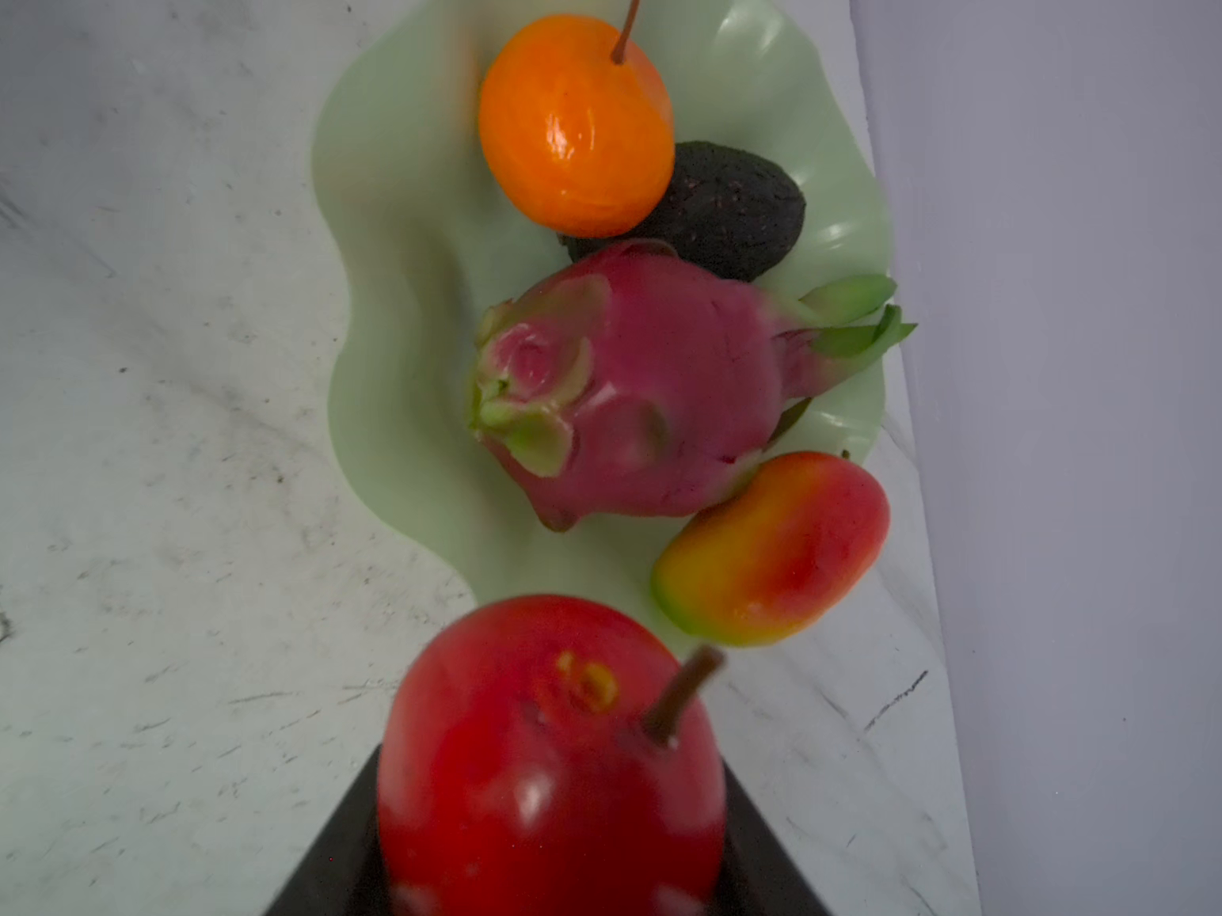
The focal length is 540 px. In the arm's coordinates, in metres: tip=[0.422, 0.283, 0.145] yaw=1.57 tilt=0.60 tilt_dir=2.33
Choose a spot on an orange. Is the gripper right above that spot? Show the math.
Orange: pixel (573, 120)
Going straight down, the gripper lands at: (384, 577)
Error right in the image ≈ 0.037 m
Error up in the image ≈ 0.132 m
Image right, in the arm's axes = (cos(yaw), sin(yaw)) = (cos(1.57), sin(1.57)) = (0.001, 1.000)
Image up, in the arm's axes = (-sin(yaw), cos(yaw)) = (-1.000, 0.001)
Move = error right × image right + error up × image up = 0.037 × (0.001, 1.000) + 0.132 × (-1.000, 0.001) = (-0.132, 0.037) m
New position = tip + move = (0.422, 0.283) + (-0.132, 0.037) = (0.290, 0.320) m
Distance to move = √((-0.132)² + 0.037²) = 0.137 m
Lined up (within 0.02 m)? 0.137 ≥ 0.02, so no
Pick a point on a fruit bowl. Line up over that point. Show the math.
Fruit bowl: pixel (442, 252)
Going straight down, the gripper lands at: (384, 577)
Error right in the image ≈ 0.019 m
Error up in the image ≈ 0.113 m
Image right, in the arm's axes = (cos(yaw), sin(yaw)) = (cos(1.57), sin(1.57)) = (0.001, 1.000)
Image up, in the arm's axes = (-sin(yaw), cos(yaw)) = (-1.000, 0.001)
Move = error right × image right + error up × image up = 0.019 × (0.001, 1.000) + 0.113 × (-1.000, 0.001) = (-0.113, 0.019) m
New position = tip + move = (0.422, 0.283) + (-0.113, 0.019) = (0.309, 0.302) m
Distance to move = √((-0.113)² + 0.019²) = 0.115 m
Lined up before moving (within 0.02 m)? 0.115 ≥ 0.02, so no
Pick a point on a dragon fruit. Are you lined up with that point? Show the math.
Dragon fruit: pixel (648, 364)
Going straight down, the gripper lands at: (384, 577)
Error right in the image ≈ 0.055 m
Error up in the image ≈ 0.071 m
Image right, in the arm's axes = (cos(yaw), sin(yaw)) = (cos(1.57), sin(1.57)) = (0.001, 1.000)
Image up, in the arm's axes = (-sin(yaw), cos(yaw)) = (-1.000, 0.001)
Move = error right × image right + error up × image up = 0.055 × (0.001, 1.000) + 0.071 × (-1.000, 0.001) = (-0.071, 0.055) m
New position = tip + move = (0.422, 0.283) + (-0.071, 0.055) = (0.351, 0.338) m
Distance to move = √((-0.071)² + 0.055²) = 0.090 m
Lined up (within 0.02 m)? 0.090 ≥ 0.02, so no
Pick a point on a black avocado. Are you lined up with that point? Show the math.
Black avocado: pixel (727, 215)
Going straight down, the gripper lands at: (384, 577)
Error right in the image ≈ 0.110 m
Error up in the image ≈ 0.125 m
Image right, in the arm's axes = (cos(yaw), sin(yaw)) = (cos(1.57), sin(1.57)) = (0.001, 1.000)
Image up, in the arm's axes = (-sin(yaw), cos(yaw)) = (-1.000, 0.001)
Move = error right × image right + error up × image up = 0.110 × (0.001, 1.000) + 0.125 × (-1.000, 0.001) = (-0.125, 0.110) m
New position = tip + move = (0.422, 0.283) + (-0.125, 0.110) = (0.297, 0.393) m
Distance to move = √((-0.125)² + 0.110²) = 0.167 m
Lined up (within 0.02 m)? 0.167 ≥ 0.02, so no
